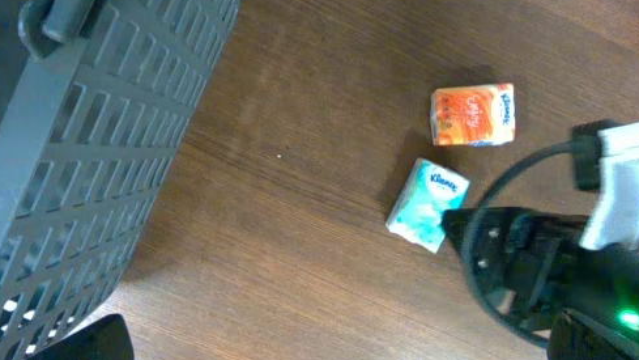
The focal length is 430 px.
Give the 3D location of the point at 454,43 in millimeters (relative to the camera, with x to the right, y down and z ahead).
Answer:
(134, -135, 415)

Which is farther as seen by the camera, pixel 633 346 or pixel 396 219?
pixel 396 219

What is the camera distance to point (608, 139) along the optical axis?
0.231 m

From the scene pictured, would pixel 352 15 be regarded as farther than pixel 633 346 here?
Yes

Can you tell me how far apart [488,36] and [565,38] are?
0.079 m

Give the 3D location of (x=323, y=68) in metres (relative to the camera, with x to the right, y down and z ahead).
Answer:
(0.005, -0.109, 0.419)

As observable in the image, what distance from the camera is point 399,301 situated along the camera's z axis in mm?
420

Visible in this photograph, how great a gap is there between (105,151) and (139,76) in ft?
0.154

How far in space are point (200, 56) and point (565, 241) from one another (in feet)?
0.981

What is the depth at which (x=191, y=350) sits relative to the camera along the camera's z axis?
428 millimetres

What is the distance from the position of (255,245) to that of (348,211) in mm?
98

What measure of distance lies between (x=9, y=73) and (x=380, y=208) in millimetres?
377

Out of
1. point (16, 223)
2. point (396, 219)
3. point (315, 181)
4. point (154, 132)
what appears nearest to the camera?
point (16, 223)

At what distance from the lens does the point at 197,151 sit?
1.391 feet

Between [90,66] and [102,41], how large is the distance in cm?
1.2

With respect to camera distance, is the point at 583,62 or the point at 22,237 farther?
the point at 583,62

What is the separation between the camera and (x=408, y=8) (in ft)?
1.365

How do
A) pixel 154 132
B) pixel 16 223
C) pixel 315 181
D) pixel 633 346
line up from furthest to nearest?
pixel 315 181
pixel 154 132
pixel 16 223
pixel 633 346

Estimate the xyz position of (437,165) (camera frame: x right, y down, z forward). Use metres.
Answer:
(0.109, -0.013, 0.387)

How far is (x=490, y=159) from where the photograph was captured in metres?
0.415

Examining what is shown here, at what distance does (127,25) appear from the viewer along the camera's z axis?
210 millimetres

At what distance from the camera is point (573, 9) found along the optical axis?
411mm

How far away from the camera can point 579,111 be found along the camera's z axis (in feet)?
1.352
